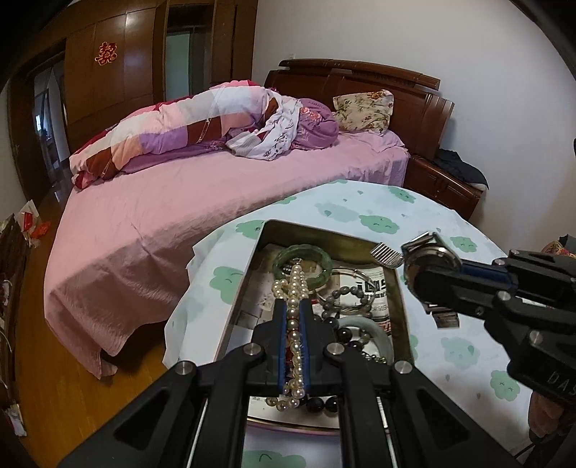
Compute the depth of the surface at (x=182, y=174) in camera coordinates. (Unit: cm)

72.6 centimetres, roughly.

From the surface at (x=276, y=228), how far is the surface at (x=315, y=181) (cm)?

roughly 59.2 centimetres

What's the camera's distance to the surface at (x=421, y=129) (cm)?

Approximately 111.5 centimetres.

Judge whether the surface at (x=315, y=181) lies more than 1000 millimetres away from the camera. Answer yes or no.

no

